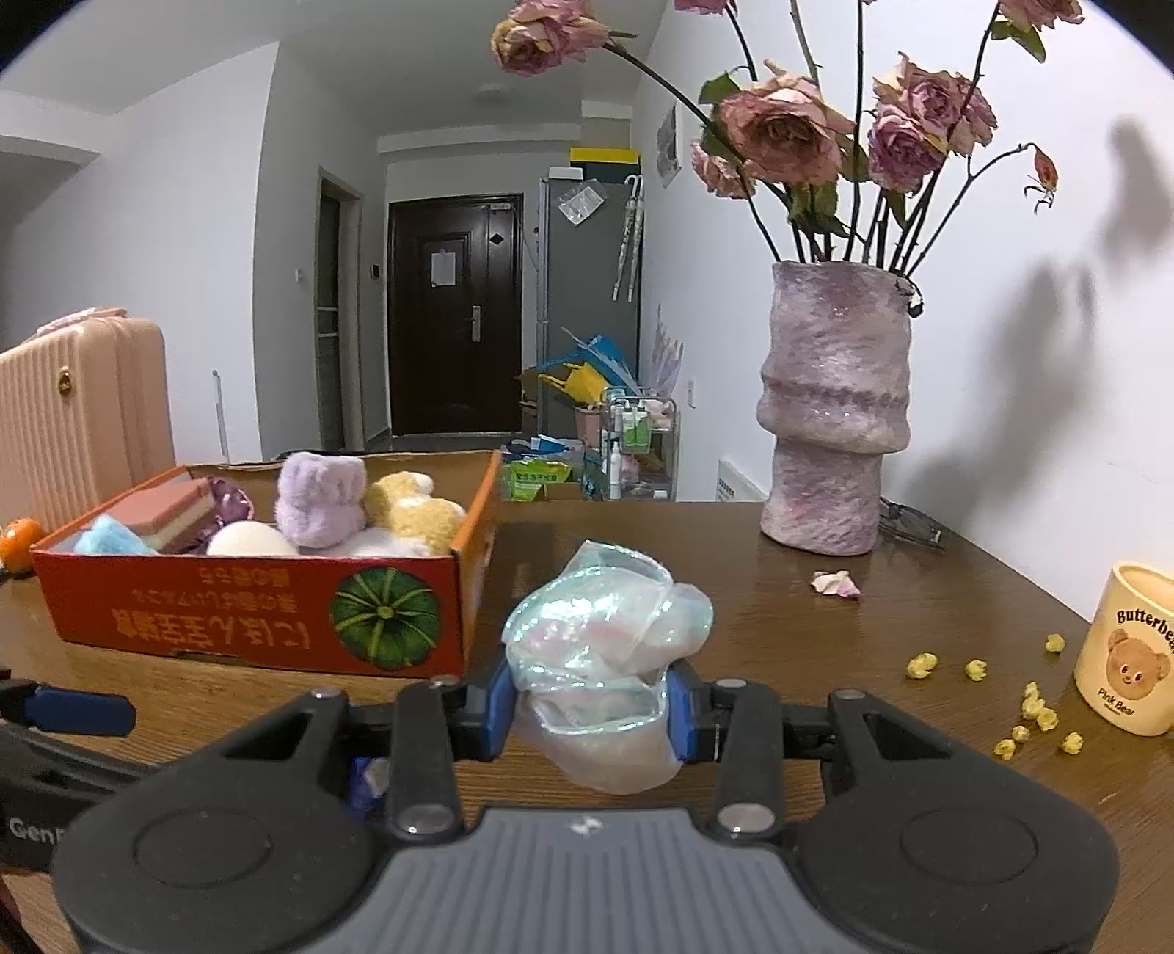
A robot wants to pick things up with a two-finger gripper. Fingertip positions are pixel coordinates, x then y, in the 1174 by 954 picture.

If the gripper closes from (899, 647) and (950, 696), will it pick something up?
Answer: Yes

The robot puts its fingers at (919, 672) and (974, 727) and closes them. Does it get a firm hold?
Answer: No

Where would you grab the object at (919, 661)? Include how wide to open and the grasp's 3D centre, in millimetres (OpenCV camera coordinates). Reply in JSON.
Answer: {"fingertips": [[903, 657], [938, 685]], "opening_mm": 33, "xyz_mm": [193, 82, 269]}

